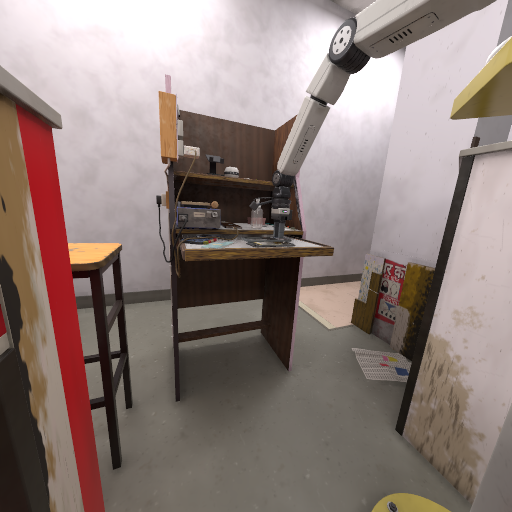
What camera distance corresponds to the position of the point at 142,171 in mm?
1572

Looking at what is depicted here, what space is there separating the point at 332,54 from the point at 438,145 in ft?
3.27

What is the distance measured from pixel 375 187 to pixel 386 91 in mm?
964

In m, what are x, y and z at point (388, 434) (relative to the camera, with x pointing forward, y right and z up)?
(0.810, 0.511, -0.688)

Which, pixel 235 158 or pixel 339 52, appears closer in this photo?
pixel 339 52

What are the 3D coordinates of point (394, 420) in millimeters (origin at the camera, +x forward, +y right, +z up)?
(867, 572, -679)

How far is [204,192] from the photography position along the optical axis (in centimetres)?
109.4

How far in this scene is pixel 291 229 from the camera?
3.116ft

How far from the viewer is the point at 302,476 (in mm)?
666

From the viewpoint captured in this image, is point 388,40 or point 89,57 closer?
point 388,40

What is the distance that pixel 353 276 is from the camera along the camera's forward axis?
262.0 centimetres

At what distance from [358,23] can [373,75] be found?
236.8cm

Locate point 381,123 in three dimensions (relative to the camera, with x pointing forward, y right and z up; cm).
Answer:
(227.9, 136.3, 143.9)

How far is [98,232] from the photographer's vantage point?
1554 mm

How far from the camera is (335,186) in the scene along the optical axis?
2.24m

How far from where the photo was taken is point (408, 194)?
1.24 m

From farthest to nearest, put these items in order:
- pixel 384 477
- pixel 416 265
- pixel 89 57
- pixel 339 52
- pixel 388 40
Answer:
1. pixel 89 57
2. pixel 416 265
3. pixel 384 477
4. pixel 339 52
5. pixel 388 40

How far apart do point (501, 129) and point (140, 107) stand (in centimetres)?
212.2

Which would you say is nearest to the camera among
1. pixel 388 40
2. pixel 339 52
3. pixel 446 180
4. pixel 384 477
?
pixel 388 40

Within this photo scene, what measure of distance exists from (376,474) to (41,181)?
1131mm

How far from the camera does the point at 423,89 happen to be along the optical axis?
1156mm

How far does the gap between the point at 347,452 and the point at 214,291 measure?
89.5cm

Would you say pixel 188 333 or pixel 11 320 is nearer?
pixel 11 320
